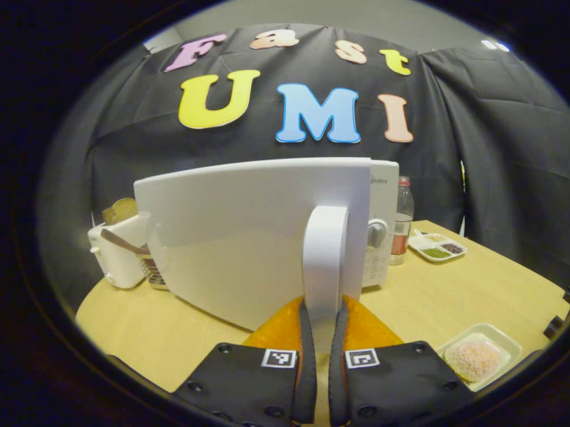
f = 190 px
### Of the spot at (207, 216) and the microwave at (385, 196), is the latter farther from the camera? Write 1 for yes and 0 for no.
1

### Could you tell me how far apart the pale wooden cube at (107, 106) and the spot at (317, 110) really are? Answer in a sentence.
I don't see the pale wooden cube anywhere in the frame.

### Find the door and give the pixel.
(239, 236)

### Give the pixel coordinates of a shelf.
I'd need a view that shows the shelf, and this one doesn't.

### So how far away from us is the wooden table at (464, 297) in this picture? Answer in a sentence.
From where the picture was taken, the wooden table at (464, 297) is about 21.8cm away.

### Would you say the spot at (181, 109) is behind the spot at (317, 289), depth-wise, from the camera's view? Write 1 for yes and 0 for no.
1

